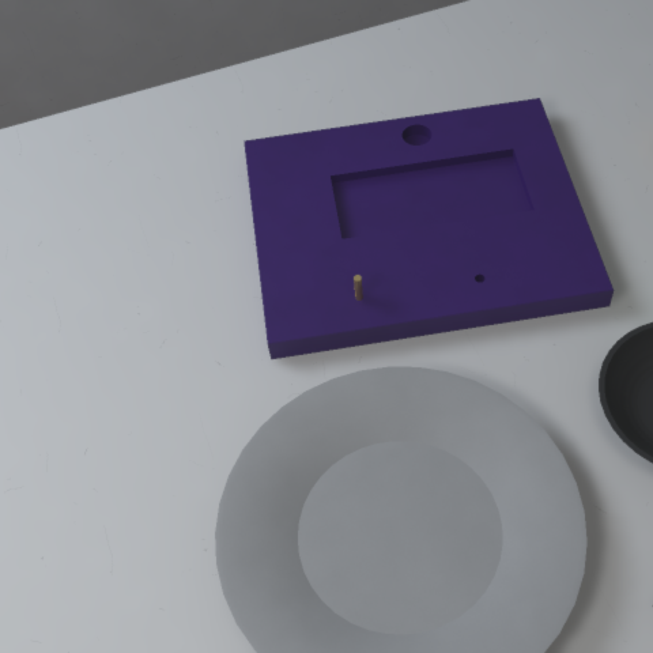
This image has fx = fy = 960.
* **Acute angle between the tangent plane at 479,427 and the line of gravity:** 76 deg
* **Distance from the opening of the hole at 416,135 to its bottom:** 0.8 centimeters
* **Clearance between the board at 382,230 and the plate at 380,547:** 2.6 centimeters
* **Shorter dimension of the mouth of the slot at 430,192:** 5.0 centimeters
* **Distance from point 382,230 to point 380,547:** 19.2 centimeters
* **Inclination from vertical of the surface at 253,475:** 76 deg
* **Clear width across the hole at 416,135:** 1.8 centimeters
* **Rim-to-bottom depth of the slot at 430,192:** 0.6 centimeters
